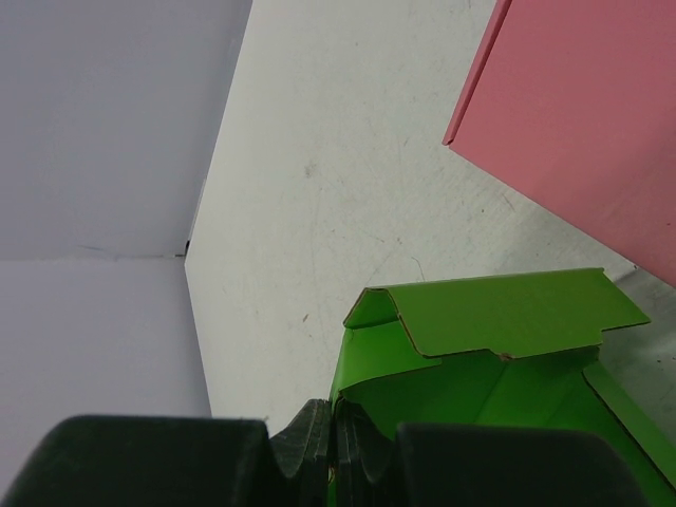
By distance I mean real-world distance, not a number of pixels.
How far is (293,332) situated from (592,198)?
0.306 meters

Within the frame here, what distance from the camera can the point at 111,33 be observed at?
0.482 metres

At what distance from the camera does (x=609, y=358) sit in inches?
5.99

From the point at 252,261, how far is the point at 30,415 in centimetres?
43.1

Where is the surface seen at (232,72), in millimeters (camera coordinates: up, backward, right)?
(253, -583, -145)

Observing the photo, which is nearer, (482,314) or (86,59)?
(482,314)

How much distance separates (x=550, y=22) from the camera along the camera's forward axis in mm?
143

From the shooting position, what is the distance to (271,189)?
0.440 metres

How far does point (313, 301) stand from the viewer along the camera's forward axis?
1.184 feet

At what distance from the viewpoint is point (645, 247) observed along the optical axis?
0.120 meters

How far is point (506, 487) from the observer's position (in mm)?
33

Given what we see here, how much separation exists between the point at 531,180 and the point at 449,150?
0.250 feet

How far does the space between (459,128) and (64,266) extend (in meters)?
0.801

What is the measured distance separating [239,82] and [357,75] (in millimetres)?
293

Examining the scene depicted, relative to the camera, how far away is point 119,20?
476 millimetres

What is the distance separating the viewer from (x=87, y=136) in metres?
0.578

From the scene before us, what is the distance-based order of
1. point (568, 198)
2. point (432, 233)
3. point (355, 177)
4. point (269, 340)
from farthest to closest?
point (269, 340), point (355, 177), point (432, 233), point (568, 198)

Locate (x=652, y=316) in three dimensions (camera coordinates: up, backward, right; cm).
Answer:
(-2.2, -14.0, 10.8)

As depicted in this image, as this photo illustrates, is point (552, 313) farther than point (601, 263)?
No

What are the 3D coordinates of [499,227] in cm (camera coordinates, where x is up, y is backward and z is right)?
(1.1, -19.4, 7.6)

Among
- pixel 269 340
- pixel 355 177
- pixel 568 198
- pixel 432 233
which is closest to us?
pixel 568 198

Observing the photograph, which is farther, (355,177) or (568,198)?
(355,177)

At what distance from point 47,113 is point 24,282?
337mm
